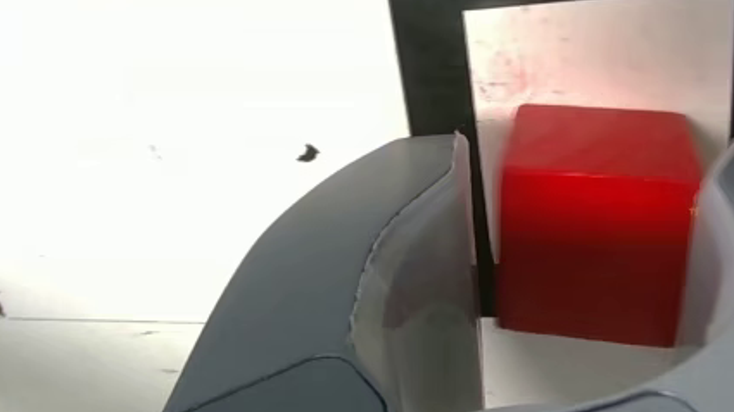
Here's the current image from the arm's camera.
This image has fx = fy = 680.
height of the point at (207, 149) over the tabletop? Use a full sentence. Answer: The point at (207, 149) is 0 mm above the tabletop.
